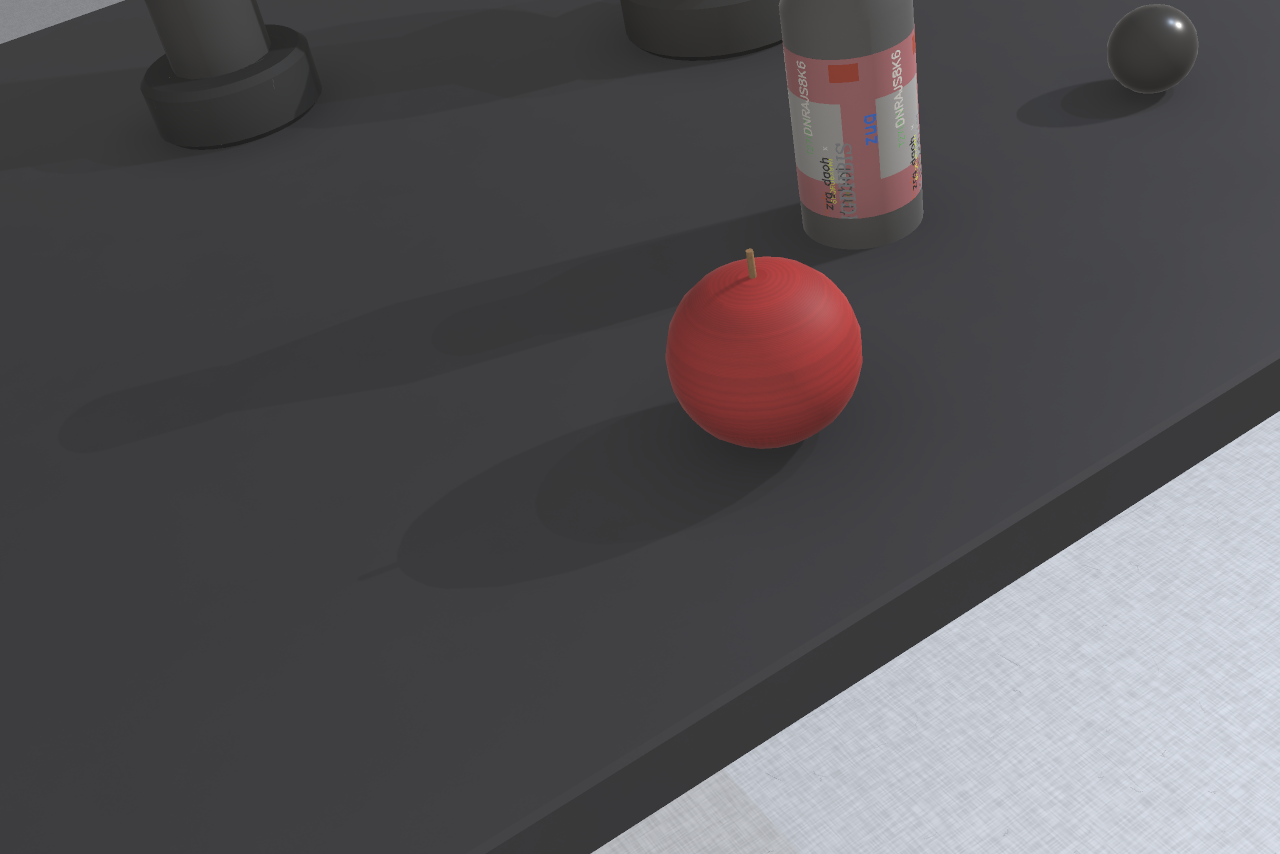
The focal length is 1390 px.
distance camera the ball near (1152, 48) Roughly 0.625m
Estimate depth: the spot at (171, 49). Roughly 0.771m
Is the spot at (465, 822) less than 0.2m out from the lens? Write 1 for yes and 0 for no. 0
